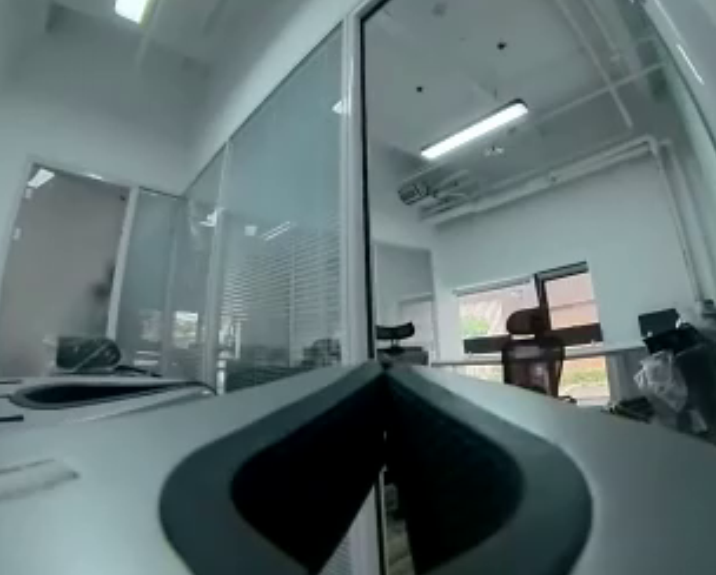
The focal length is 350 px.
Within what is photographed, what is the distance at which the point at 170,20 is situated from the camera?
8.175 feet

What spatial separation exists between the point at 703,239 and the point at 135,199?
225.60 inches

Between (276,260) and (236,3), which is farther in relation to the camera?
(236,3)

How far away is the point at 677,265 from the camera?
318.4 centimetres

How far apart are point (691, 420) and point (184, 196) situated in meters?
4.179

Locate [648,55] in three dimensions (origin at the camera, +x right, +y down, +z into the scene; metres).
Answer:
(2.962, -2.189, 2.366)

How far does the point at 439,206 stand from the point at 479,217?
2.122ft

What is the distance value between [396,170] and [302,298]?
422.4cm

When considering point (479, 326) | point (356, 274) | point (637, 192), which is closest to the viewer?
point (356, 274)

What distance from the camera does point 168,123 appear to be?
3015mm

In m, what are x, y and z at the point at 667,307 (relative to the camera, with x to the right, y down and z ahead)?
(3.464, 0.437, 3.274)

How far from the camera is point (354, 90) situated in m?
1.231

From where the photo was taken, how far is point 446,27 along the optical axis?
263.0 centimetres

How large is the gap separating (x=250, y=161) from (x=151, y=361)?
6.637 ft

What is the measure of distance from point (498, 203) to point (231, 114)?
3754mm

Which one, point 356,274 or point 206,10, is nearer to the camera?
point 356,274

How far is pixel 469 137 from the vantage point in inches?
126.68

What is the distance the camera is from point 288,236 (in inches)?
59.48

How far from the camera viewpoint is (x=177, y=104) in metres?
3.061

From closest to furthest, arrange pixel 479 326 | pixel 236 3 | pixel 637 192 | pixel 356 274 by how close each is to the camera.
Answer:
1. pixel 356 274
2. pixel 236 3
3. pixel 637 192
4. pixel 479 326

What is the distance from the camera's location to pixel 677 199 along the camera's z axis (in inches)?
119.50

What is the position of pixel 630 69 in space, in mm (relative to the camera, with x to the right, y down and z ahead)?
(2885, -2153, 2616)
